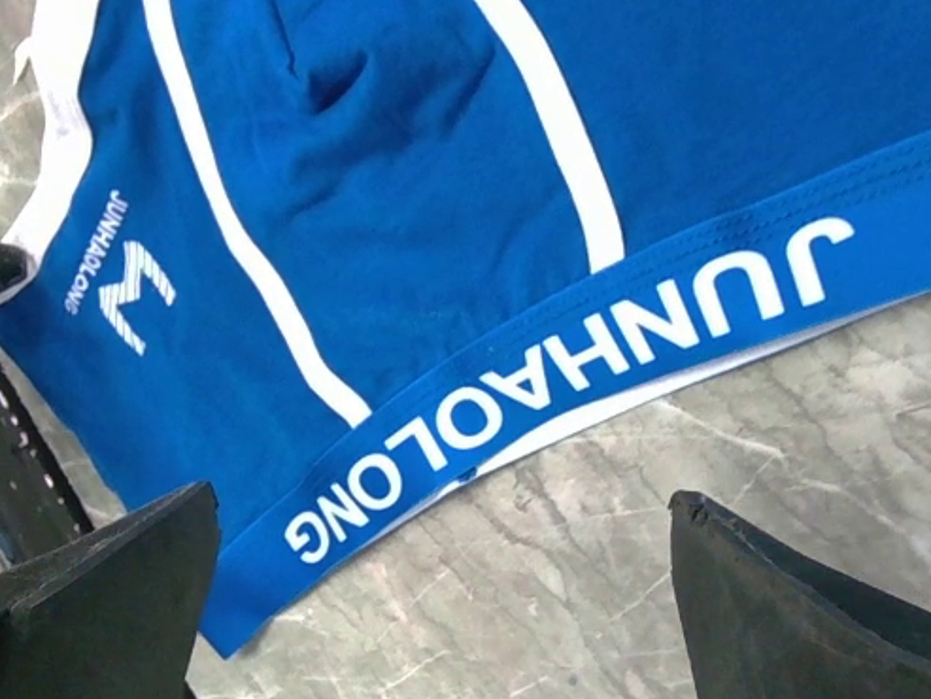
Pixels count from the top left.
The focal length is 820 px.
**How far is the underwear at <456, 193> from where the fingertips are?
A) 5.2cm B) 2.7cm C) 9.8cm**
C) 9.8cm

